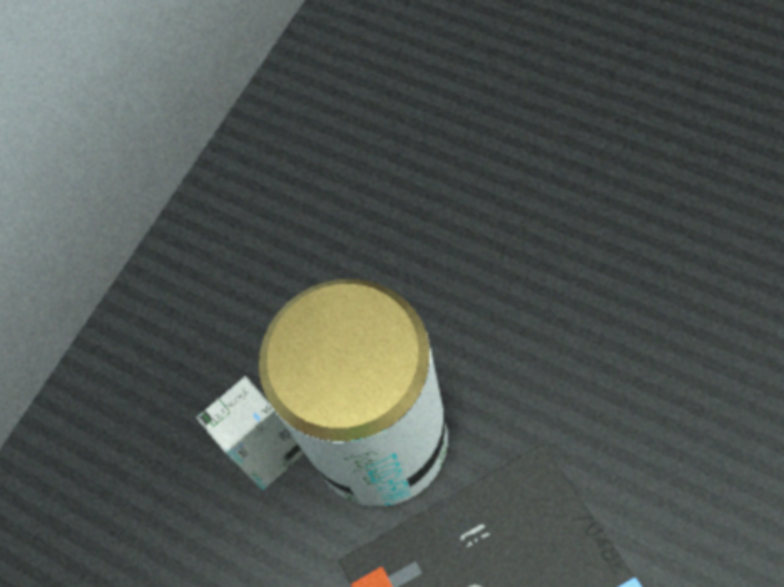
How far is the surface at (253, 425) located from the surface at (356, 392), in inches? 2.8 in.
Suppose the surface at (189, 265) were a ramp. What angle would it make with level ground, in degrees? 0°.
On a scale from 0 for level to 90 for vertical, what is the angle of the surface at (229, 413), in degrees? 0°.
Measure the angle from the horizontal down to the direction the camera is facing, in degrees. 65°.
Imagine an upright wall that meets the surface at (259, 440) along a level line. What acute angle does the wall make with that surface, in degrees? 0°.
